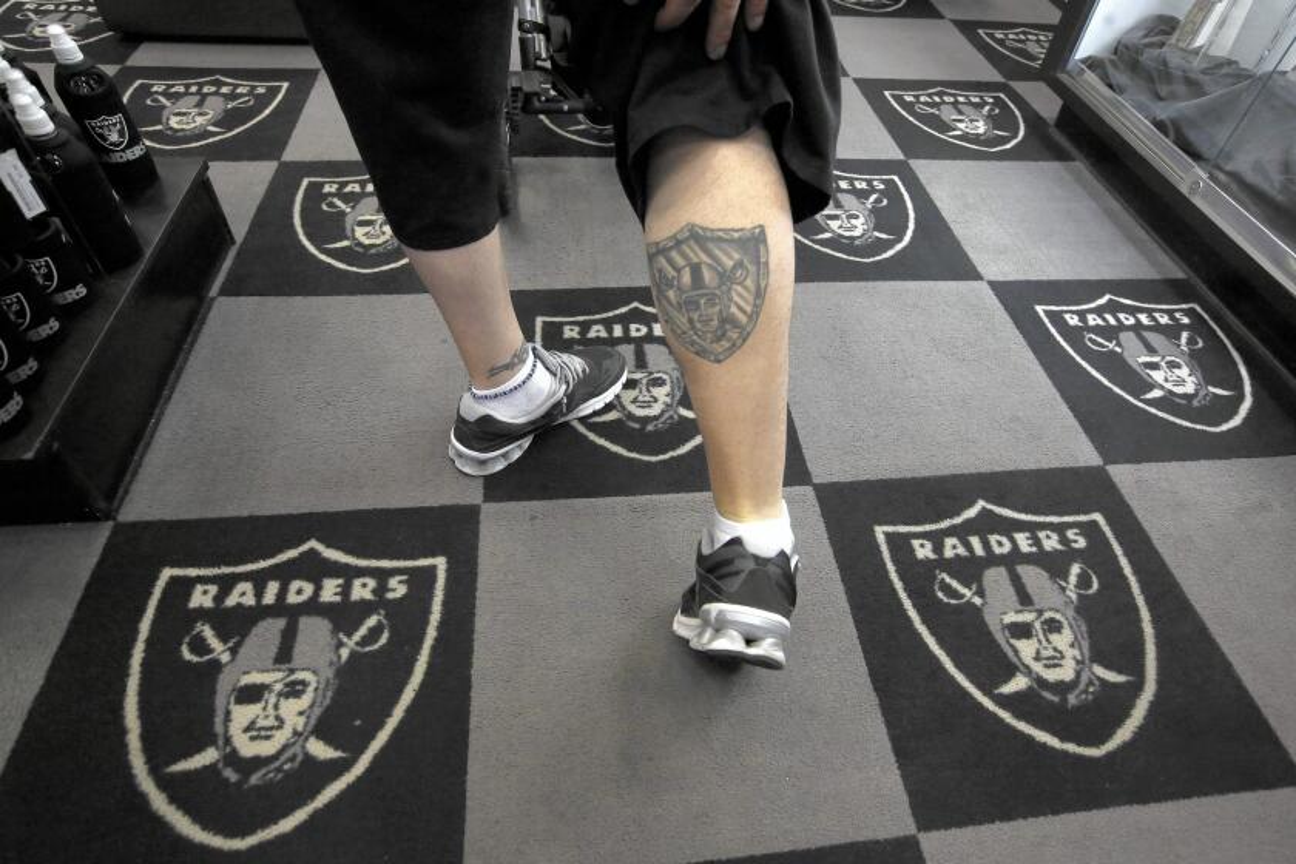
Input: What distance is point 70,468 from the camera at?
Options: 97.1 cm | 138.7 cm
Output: 97.1 cm
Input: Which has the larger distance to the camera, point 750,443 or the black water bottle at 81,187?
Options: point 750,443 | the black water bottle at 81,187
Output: the black water bottle at 81,187
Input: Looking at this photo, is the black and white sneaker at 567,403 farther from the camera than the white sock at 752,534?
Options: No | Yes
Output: Yes
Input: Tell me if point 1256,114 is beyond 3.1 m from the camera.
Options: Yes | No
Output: No
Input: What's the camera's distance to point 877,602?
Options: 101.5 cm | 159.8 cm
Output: 101.5 cm
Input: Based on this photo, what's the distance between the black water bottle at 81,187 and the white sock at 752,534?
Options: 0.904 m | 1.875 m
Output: 0.904 m
